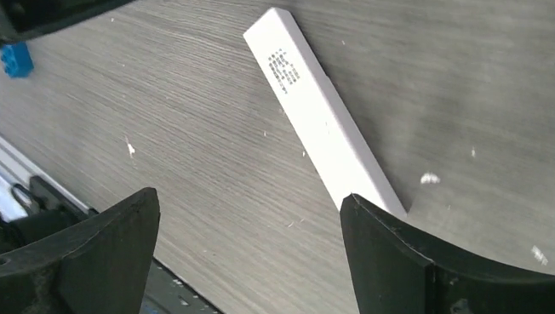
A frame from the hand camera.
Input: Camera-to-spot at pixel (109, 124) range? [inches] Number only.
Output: 15.0
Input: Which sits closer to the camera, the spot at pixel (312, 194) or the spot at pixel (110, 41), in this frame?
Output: spot at pixel (312, 194)
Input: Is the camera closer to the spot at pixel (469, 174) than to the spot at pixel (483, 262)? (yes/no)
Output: no
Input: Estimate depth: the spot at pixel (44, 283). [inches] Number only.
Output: 2.6
